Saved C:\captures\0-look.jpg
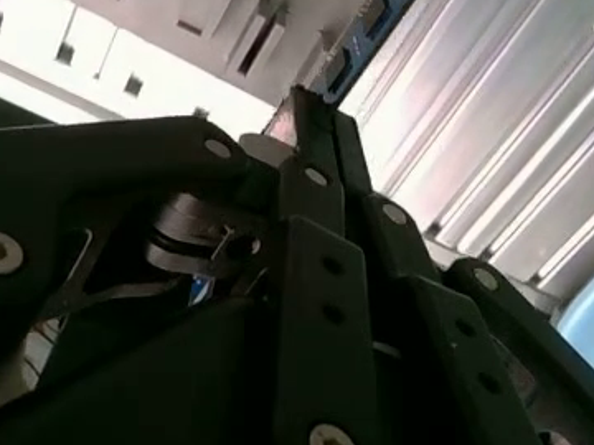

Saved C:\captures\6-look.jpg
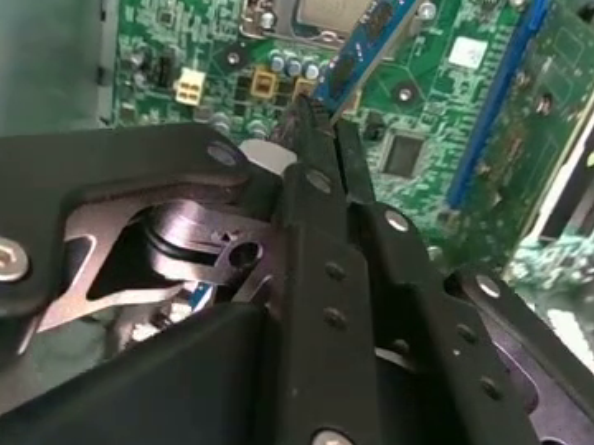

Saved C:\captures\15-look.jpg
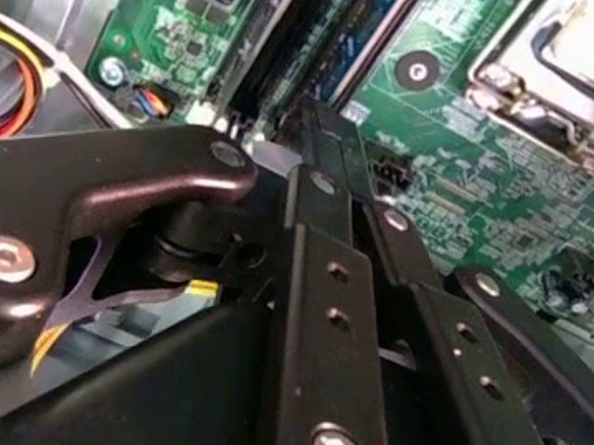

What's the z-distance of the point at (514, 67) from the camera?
approximately 17.5 cm
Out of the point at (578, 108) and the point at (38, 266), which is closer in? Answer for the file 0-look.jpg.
the point at (38, 266)
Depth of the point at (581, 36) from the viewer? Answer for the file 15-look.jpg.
approximately 16.8 cm
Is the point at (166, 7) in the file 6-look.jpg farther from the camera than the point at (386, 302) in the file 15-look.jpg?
yes
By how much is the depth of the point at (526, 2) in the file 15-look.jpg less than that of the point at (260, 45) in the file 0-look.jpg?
15.0 cm
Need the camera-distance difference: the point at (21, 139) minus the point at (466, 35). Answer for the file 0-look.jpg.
approximately -24.2 cm
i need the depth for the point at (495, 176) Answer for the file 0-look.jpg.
approximately 38.3 cm
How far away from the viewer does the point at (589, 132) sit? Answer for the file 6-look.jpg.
approximately 21.3 cm
